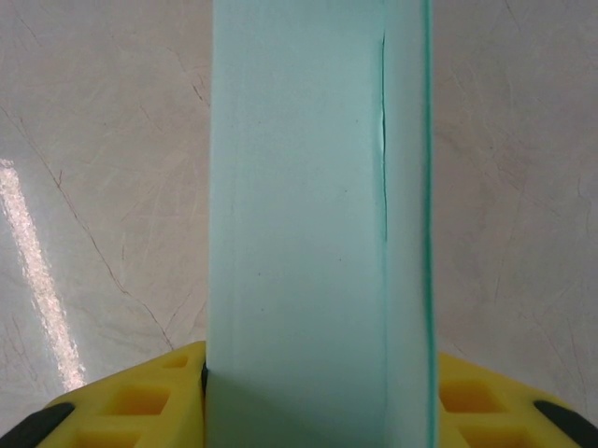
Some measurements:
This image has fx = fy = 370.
The distance between the lens and pixel [231, 218] is 0.08 m.
The distance between the lens and the box at [308, 233] is 0.07 m.
Comparing pixel [96, 325] with pixel [264, 149], the object at greater depth is pixel [96, 325].
The camera is separated from pixel [253, 413] by 0.07 m.
The depth of pixel [533, 200] is 0.19 m.
From where the picture was taken, pixel [218, 327] is about 0.07 m away.
